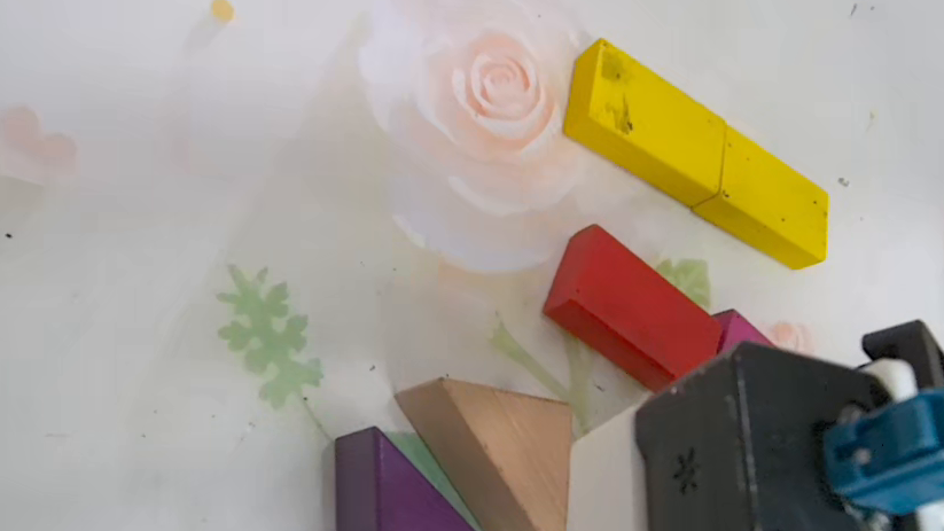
> Before the grasp: does the yellow brick at x=638, y=120 fit within a 20 millimetres grip aperture?
no
> Sanity check: how long is the yellow brick at x=638, y=120 really in mm? A rough figure will do. Spell it out.
sixty-two millimetres
> What depth would a depth sensor at the camera report for the yellow brick at x=638, y=120 in mm? A rough figure will do. Spell it out.
two hundred sixty-four millimetres
